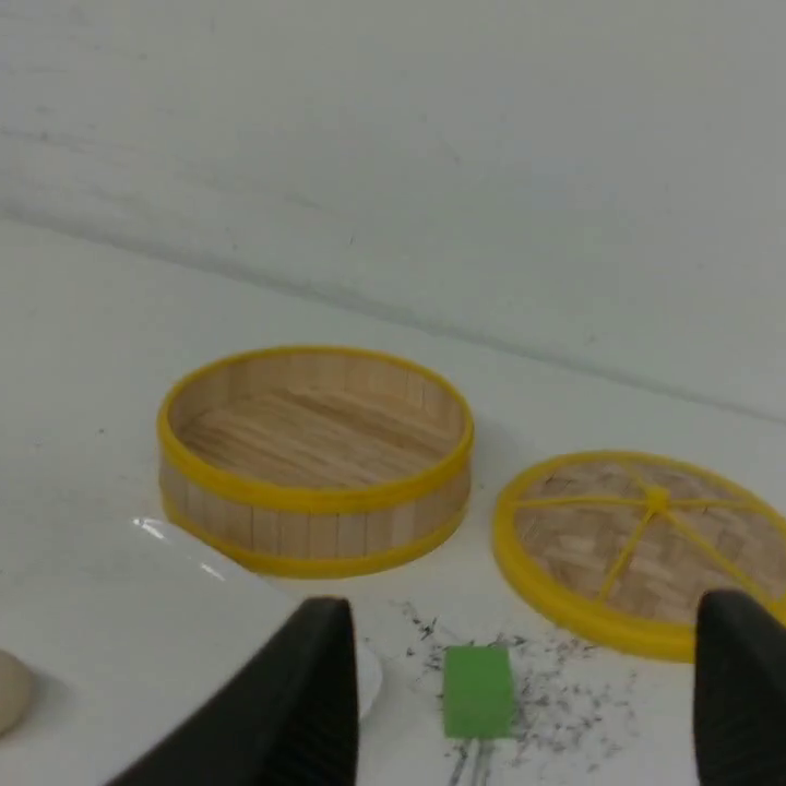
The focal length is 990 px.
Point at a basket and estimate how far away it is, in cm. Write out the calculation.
Pixel: (313, 435)
Edges: (162, 461), (469, 461)
Size in the image = 469 - 162 = 307 px
Physical size: about 20.5 cm
Distance from the camera = focal length * physical size / size in the image = 990 * 20.5 / 307 = 66.1 cm
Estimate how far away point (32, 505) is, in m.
0.675
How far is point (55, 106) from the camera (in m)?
1.099
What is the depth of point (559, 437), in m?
0.841
